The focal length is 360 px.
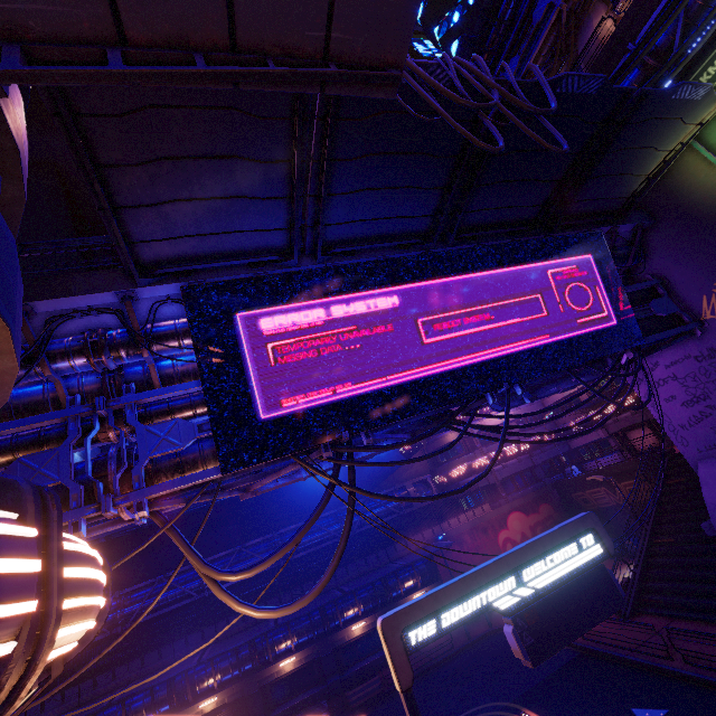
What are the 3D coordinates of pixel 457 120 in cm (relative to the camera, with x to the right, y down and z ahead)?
(222, -533, 803)

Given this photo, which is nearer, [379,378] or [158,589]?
[379,378]

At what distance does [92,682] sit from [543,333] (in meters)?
31.5

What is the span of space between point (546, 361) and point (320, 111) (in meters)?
9.11

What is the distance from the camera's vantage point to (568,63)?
31188 mm

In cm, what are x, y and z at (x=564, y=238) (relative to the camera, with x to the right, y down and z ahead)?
(711, -411, 1234)

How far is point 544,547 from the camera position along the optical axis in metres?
7.32

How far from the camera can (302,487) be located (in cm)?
4959

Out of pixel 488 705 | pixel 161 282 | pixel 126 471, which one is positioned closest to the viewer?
pixel 126 471

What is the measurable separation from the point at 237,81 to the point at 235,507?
167 ft

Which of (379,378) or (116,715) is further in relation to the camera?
(116,715)

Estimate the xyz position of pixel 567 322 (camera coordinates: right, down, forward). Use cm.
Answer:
(679, -114, 1159)

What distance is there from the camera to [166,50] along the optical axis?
2967 mm

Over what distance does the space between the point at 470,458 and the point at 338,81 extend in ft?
113

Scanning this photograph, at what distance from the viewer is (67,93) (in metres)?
5.29

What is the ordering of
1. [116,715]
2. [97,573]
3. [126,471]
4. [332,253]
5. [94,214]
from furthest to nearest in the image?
[94,214]
[116,715]
[332,253]
[126,471]
[97,573]

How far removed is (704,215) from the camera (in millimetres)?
13172

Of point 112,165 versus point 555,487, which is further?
point 555,487

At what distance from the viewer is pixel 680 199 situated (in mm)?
13703

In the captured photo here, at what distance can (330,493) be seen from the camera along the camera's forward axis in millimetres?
8695

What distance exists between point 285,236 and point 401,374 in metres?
4.59

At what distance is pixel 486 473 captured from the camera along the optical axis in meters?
9.19

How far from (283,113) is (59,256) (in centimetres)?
6708
